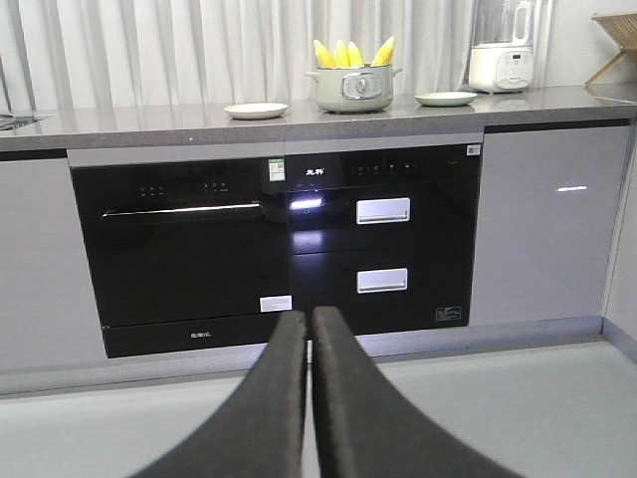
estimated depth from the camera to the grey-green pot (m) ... 1.45
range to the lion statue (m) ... no lion statue in this image
